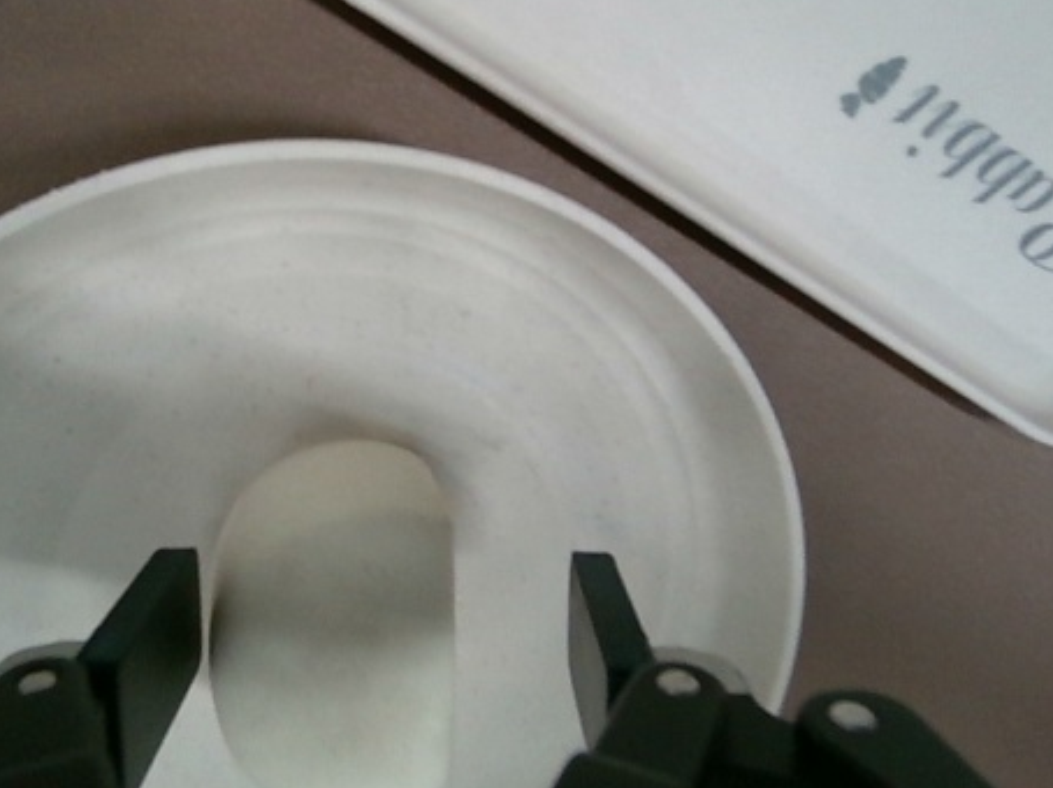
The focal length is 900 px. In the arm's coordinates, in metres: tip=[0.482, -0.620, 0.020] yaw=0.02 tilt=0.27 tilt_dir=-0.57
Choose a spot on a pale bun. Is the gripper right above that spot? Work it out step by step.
Pale bun: at (342, 624)
Where the gripper would land: (382, 625)
Offset right in the image: about -0.009 m
Offset up in the image: about 0.008 m
Image right, in the arm's axes = (cos(yaw), sin(yaw)) = (cos(0.02), sin(0.02)) = (1.000, 0.020)
Image up, in the arm's axes = (-sin(yaw), cos(yaw)) = (-0.020, 1.000)
Move = offset right * image right + offset up * image up = -0.009 * (1.000, 0.020) + 0.008 * (-0.020, 1.000) = (-0.009, 0.008) m
New position = tip + move = (0.482, -0.620) + (-0.009, 0.008) = (0.473, -0.612) m
Length of the move = sqrt((-0.009)^2 + 0.008^2) = 0.012 m
Lined up (within 0.02 m)? 0.012 < 0.02, so yes
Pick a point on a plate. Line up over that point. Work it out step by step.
Plate: at (156, 323)
Where the gripper would land: (382, 625)
Offset right in the image: about -0.036 m
Offset up in the image: about 0.057 m
Image right, in the arm's axes = (cos(yaw), sin(yaw)) = (cos(0.02), sin(0.02)) = (1.000, 0.020)
Image up, in the arm's axes = (-sin(yaw), cos(yaw)) = (-0.020, 1.000)
Move = offset right * image right + offset up * image up = -0.036 * (1.000, 0.020) + 0.057 * (-0.020, 1.000) = (-0.037, 0.056) m
New position = tip + move = (0.482, -0.620) + (-0.037, 0.056) = (0.445, -0.564) m
Length of the move = sqrt((-0.037)^2 + 0.056^2) = 0.067 m
Lined up before the move (within 0.02 m)? 0.067 >= 0.02, so no
